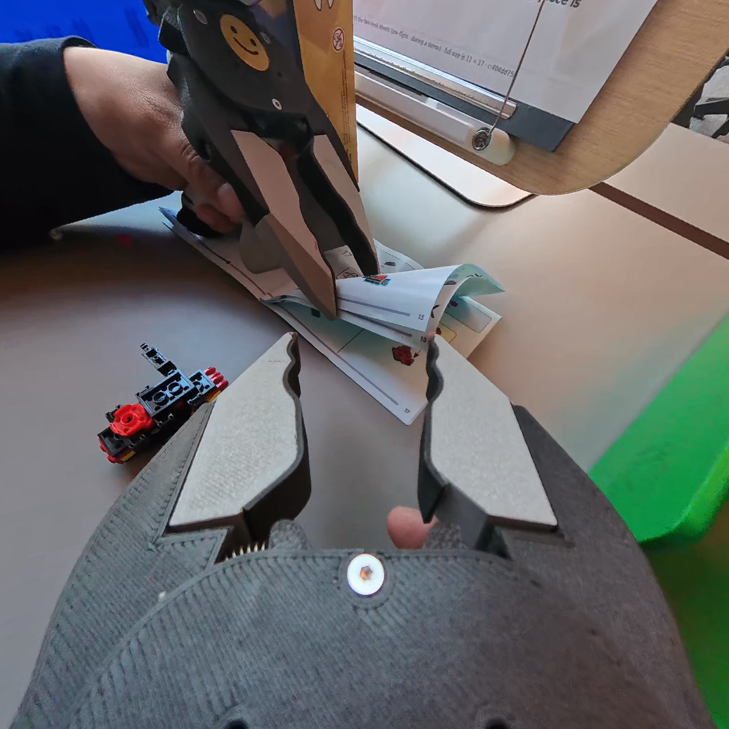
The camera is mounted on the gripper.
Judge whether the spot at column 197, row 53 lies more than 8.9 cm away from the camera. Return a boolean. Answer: true
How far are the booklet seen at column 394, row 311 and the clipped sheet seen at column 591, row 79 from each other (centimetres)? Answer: 16.1
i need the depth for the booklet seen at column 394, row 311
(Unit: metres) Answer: 0.157
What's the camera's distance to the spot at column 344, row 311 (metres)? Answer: 0.182
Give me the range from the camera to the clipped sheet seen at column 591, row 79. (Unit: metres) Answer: 0.161
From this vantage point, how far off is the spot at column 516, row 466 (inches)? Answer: 2.9
